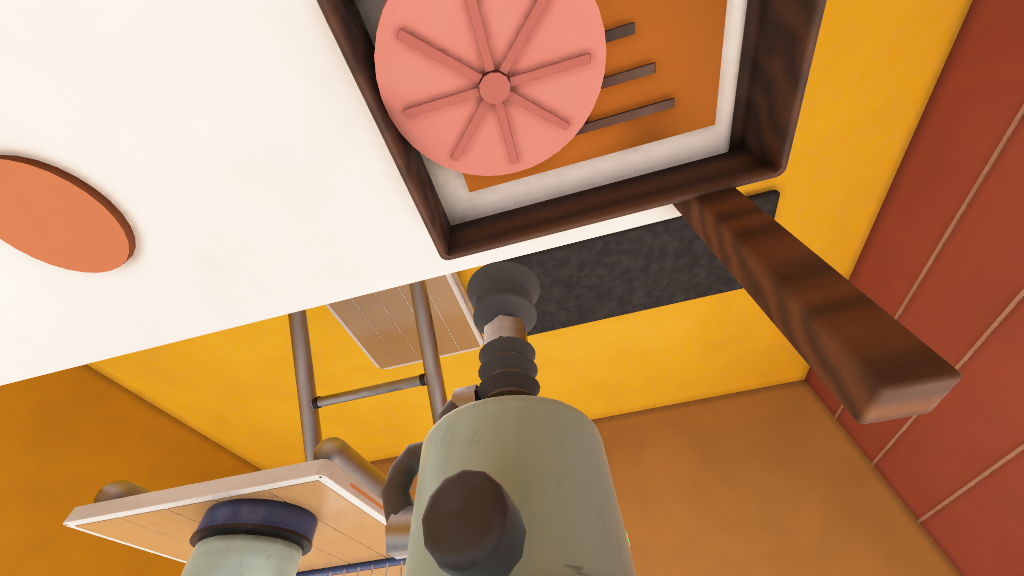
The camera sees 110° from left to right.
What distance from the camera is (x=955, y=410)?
133.2cm

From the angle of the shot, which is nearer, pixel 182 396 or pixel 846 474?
pixel 846 474

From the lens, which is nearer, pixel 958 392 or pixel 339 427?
pixel 958 392

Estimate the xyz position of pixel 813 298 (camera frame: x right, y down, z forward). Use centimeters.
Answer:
(22.7, 0.8, 27.4)

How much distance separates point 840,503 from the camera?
172.2 cm

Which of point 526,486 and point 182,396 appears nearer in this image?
point 526,486

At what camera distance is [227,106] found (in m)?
0.386

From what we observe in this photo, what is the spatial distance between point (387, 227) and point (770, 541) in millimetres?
2206

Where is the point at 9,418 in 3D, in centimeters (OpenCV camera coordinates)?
(-203.0, 52.7, 147.3)

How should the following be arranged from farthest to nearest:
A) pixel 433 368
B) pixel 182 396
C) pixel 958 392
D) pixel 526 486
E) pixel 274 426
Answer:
pixel 274 426 → pixel 182 396 → pixel 958 392 → pixel 433 368 → pixel 526 486

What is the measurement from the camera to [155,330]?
1.917 feet

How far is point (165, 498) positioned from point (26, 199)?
0.456 meters

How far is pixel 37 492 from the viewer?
1.499 m

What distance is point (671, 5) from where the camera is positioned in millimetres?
349

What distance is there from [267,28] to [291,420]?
2.334 metres

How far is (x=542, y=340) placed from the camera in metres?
1.824

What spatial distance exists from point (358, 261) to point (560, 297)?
1154mm

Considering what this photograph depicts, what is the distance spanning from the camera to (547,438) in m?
0.064

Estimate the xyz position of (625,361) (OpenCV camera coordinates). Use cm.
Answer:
(61.4, 39.8, 197.2)

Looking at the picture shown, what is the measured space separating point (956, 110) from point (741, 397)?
162.2cm

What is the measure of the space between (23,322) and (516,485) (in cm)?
90.1

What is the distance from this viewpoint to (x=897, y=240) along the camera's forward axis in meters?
1.398

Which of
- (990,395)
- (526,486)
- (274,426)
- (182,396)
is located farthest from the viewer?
(274,426)
